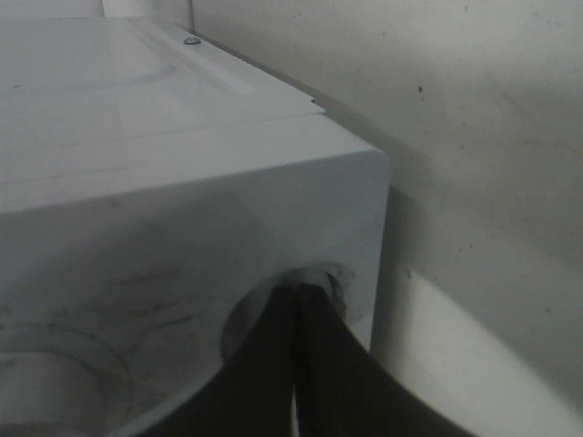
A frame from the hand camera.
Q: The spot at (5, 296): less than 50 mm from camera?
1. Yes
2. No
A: 2.
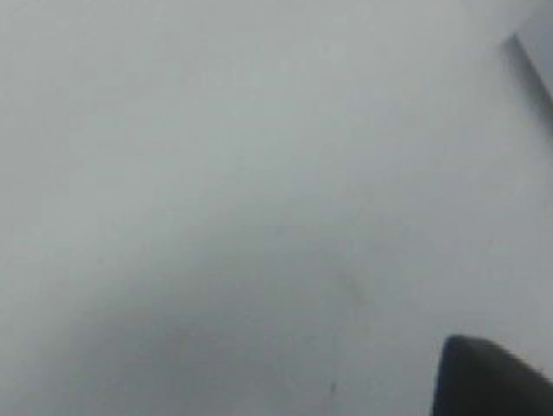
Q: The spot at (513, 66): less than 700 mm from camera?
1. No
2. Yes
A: 2.
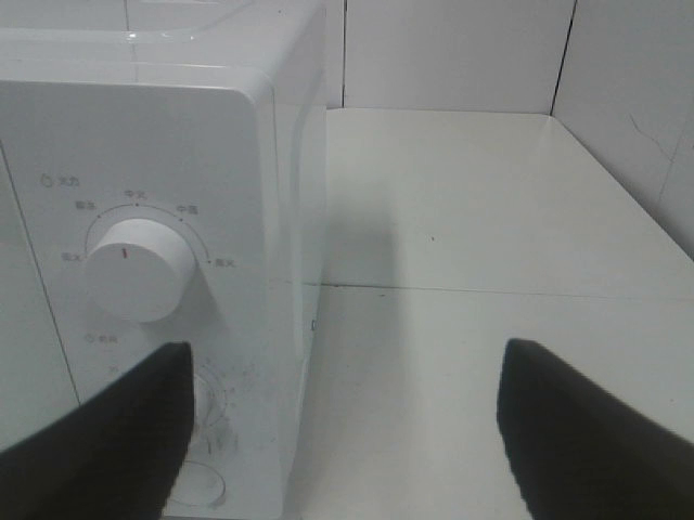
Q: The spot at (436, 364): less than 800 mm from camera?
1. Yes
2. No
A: 1.
